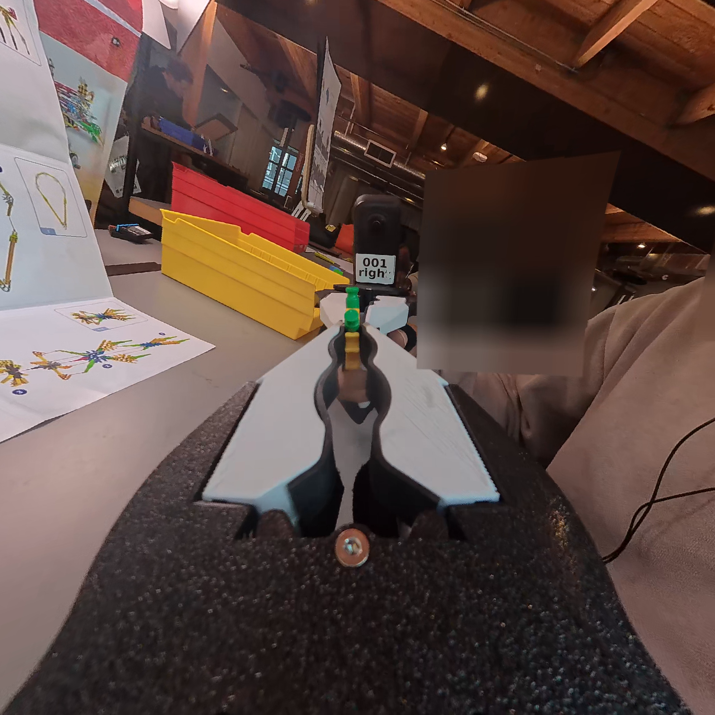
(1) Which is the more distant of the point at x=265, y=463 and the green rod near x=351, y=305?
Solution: green rod near x=351, y=305
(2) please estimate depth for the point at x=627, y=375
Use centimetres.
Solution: 29.0
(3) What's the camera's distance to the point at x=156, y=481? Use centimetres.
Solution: 6.7
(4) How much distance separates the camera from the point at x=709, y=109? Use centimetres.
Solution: 271.4
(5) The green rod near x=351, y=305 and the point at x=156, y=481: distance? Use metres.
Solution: 0.094
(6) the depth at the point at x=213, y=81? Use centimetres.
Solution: 371.3
